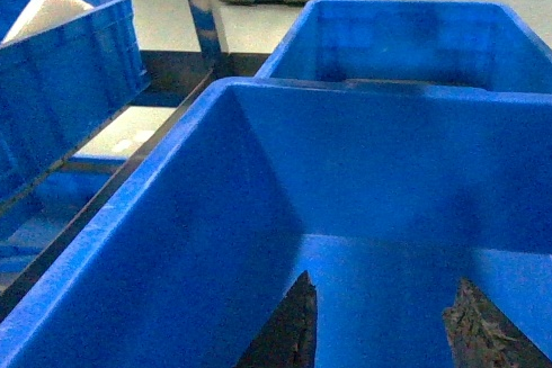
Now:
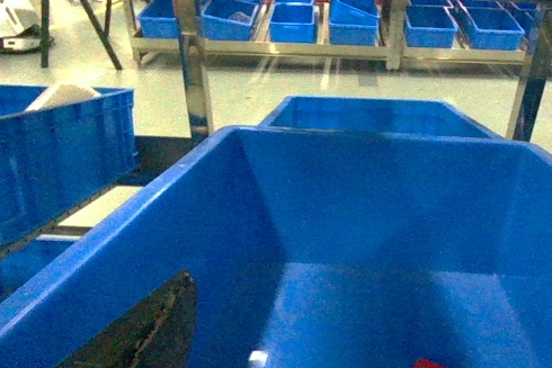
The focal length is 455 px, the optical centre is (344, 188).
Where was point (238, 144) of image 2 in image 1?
[235, 105]
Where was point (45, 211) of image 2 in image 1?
[43, 157]
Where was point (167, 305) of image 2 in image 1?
on the gripper
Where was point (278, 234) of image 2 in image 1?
[293, 204]
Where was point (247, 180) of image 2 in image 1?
[250, 146]
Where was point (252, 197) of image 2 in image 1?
[259, 164]
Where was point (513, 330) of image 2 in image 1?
out of view
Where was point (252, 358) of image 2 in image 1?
out of view
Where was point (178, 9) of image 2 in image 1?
out of view
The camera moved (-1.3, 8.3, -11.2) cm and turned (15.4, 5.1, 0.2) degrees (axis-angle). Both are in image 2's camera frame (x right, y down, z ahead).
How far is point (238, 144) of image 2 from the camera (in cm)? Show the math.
In image 1: (235, 105)
Lens distortion: small
Corrected for the turn = (235, 105) rotated by (-15.4, -5.1, -0.2) degrees = (192, 228)
Shift in y = 228 - 144 = 84 px
Pixels from centre = 228 - 188 = 40 px
Depth = (focal length × move down - pixels from centre × move ahead) / shift = (455 × 8.3 - 40 × (-11.2)) / 84 = (3776.5 - (-448)) / 84 = 4224.5 / 84 = 50.3 cm
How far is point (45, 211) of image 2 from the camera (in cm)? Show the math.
In image 1: (43, 157)
Lens distortion: small
Corrected for the turn = (43, 157) rotated by (-15.4, -5.1, -0.2) degrees = (-26, 284)
Shift in y = 284 - 211 = 73 px
Pixels from centre = 284 - 188 = 96 px
Depth = (focal length × move down - pixels from centre × move ahead) / shift = (455 × 8.3 - 96 × (-11.2)) / 73 = (3776.5 - (-1075.2)) / 73 = 4851.7 / 73 = 66.5 cm
